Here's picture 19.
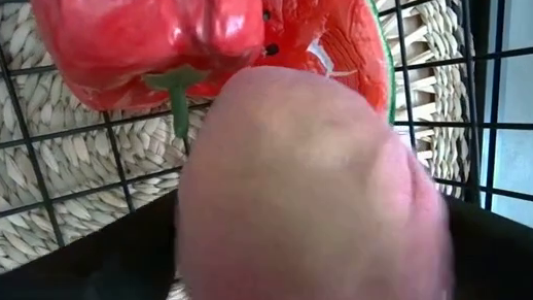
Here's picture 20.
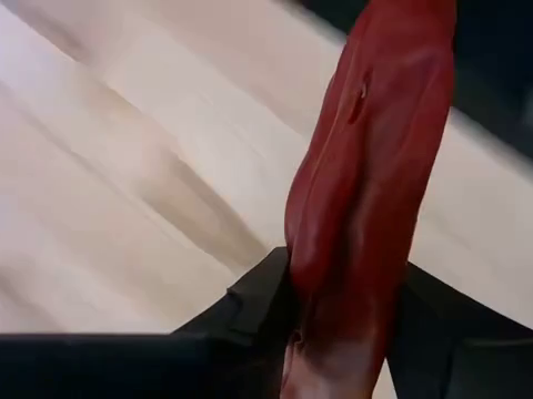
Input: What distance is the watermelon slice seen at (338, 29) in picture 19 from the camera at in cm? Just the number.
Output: 12.3
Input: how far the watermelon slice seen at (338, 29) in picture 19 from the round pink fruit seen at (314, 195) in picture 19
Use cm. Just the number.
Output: 7.8
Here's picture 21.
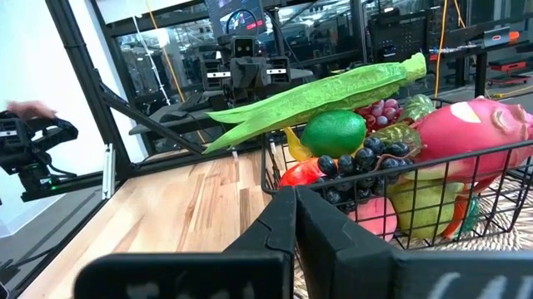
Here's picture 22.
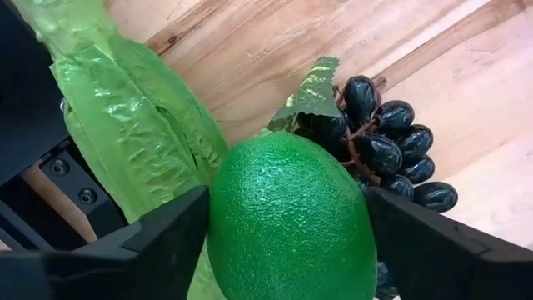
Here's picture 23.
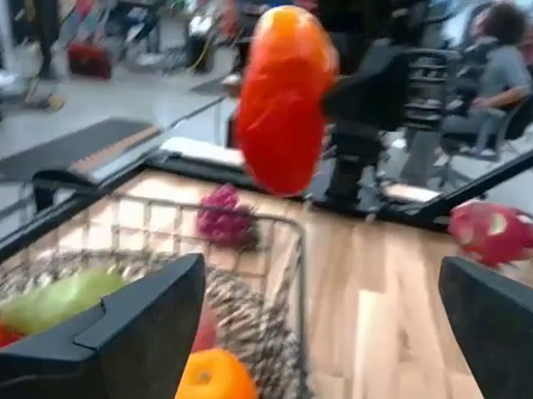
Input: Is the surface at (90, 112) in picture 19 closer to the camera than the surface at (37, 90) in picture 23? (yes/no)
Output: yes
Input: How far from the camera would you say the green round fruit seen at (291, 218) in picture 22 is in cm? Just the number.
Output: 9.0
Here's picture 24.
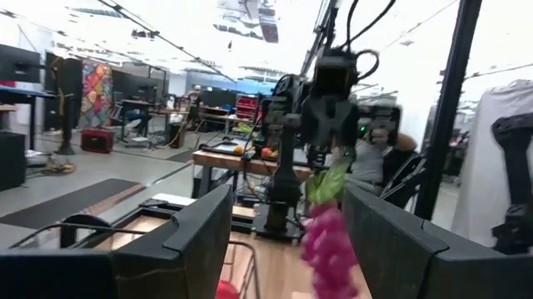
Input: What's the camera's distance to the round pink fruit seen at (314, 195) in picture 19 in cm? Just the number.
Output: 7.0
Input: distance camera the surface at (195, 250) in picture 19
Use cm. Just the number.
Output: 7.6
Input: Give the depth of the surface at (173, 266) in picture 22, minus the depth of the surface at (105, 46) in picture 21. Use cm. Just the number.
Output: -319.3
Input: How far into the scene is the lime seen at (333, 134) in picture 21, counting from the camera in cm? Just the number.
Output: 33.7
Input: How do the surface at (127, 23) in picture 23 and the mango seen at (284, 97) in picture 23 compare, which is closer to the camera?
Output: mango seen at (284, 97) in picture 23
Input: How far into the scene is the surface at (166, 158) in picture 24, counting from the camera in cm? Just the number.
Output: 478.8
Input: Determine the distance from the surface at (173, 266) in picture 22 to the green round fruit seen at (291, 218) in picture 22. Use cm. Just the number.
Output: 3.9
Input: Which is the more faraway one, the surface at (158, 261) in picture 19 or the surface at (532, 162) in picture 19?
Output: surface at (532, 162) in picture 19
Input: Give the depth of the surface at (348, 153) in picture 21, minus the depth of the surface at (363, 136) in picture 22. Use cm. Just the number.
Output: 19.3
